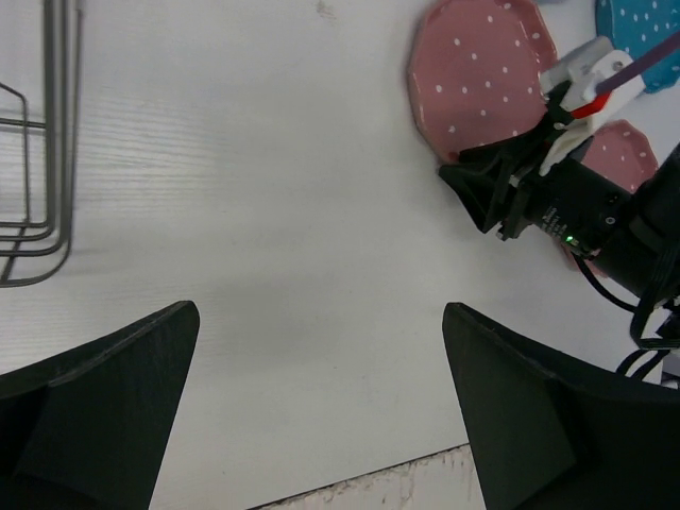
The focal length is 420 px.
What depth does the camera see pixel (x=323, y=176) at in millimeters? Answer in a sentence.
Pixel (x=323, y=176) sits about 360 mm away.

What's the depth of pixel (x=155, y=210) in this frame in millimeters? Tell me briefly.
305 mm or so.

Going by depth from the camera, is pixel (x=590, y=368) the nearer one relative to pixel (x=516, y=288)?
Yes.

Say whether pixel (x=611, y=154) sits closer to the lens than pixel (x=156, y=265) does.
No.

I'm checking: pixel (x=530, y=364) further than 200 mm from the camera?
No.

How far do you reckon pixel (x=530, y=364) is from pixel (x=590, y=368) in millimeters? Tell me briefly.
Somewhere around 13 mm.

